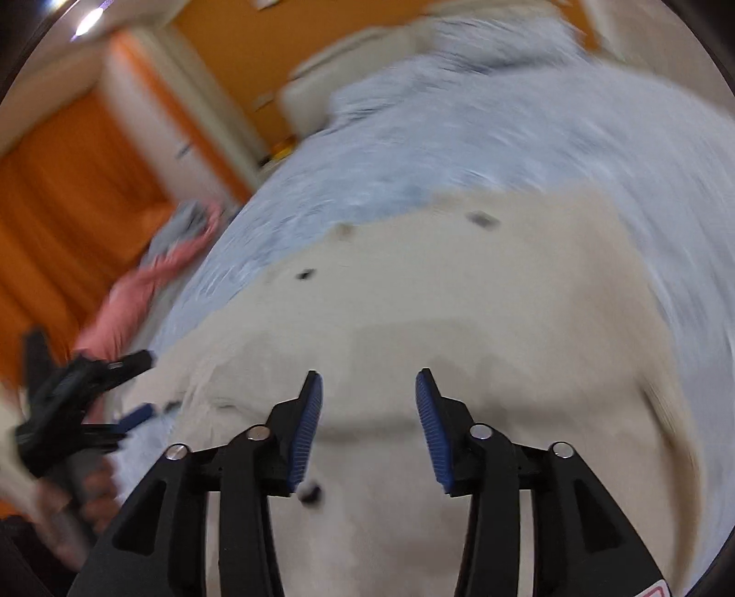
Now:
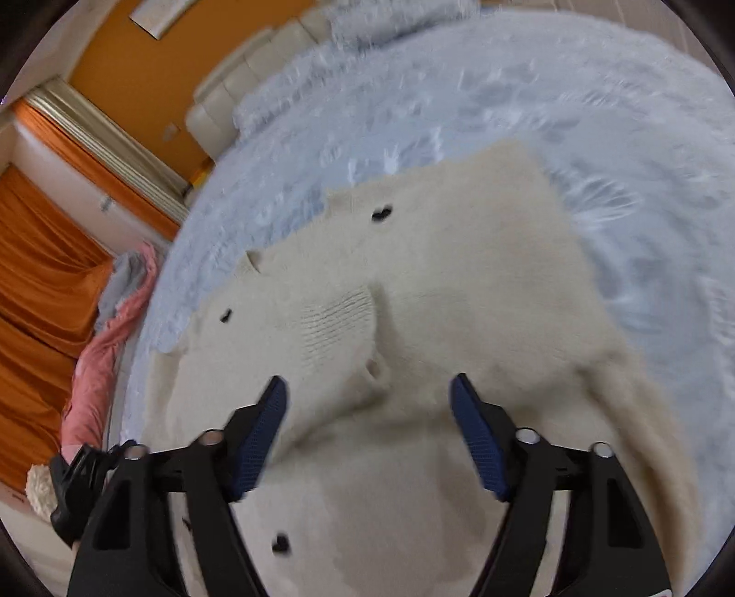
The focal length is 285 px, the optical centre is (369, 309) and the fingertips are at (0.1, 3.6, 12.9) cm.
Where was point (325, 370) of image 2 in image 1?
[397, 349]
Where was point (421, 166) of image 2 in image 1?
[520, 192]
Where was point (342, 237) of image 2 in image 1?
[444, 234]
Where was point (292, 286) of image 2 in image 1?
[384, 263]
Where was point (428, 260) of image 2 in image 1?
[521, 272]
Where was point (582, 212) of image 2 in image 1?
[653, 263]
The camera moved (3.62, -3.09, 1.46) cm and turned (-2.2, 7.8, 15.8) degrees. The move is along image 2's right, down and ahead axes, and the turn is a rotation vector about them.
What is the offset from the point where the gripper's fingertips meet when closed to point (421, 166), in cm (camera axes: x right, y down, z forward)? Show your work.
Match in image 1: (520, 192)
Lens distortion: too large to triangulate
Depth ≈ 24.4 cm
Right of the camera ≈ 4.9 cm
Down from the camera ≈ -13.6 cm
From the fingertips = (right, down, depth) - fingertips = (4.9, -13.6, 24.4) - (0.1, 3.6, 12.9) = (4.8, -17.2, 11.5) cm
Would the fingertips close on that exact spot? no
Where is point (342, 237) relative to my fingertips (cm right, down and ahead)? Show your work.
Match in image 1: (444, 234)
Lens distortion: too large to triangulate
Depth ≈ 25.5 cm
Right of the camera ≈ -2.5 cm
Down from the camera ≈ -6.6 cm
From the fingertips = (right, down, depth) - fingertips = (-2.5, -6.6, 25.5) - (0.1, 3.6, 12.9) = (-2.6, -10.2, 12.6) cm
Would the fingertips close on that exact spot? no
